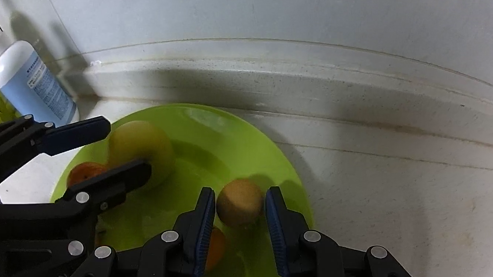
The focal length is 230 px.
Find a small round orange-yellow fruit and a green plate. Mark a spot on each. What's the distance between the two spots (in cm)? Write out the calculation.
Small round orange-yellow fruit: at (239, 203), depth: about 11.0 cm
Green plate: at (217, 147), depth: about 16.5 cm
Difference in the image plane: about 3.0 cm
Depth difference = 16.5 - 11.0 = 5.5 cm
Total distance = sqrt(difference in the image plane^2 + depth difference^2) = sqrt(3.0^2 + 5.5^2) = 6.3 cm
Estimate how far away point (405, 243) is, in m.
0.113
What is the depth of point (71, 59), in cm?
22.5
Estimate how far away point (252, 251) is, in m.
0.122
